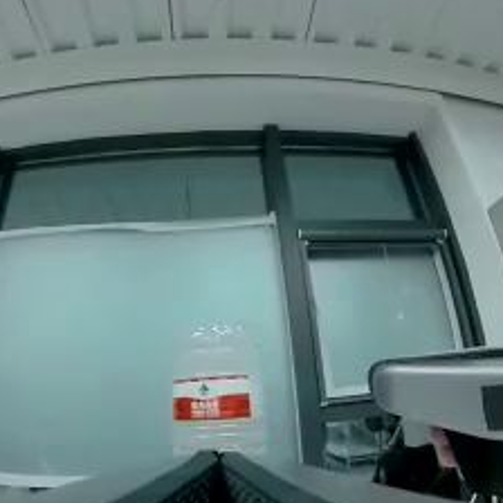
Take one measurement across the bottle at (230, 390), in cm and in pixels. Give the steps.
True size: about 20.3 cm
Edges: (174, 390), (261, 390)
Size in pixels = 261 - 174 = 87 px
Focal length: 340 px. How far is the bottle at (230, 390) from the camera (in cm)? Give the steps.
Distance = focal length * true size / size in pixels = 340 * 20.3 / 87 = 79.3 cm
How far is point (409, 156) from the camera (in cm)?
181.9
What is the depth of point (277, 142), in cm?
170.2
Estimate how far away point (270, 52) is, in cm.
151.6
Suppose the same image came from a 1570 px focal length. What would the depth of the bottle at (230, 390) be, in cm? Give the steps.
Distance = focal length * true size / size in pixels = 1570 * 20.3 / 87 = 366.3 cm
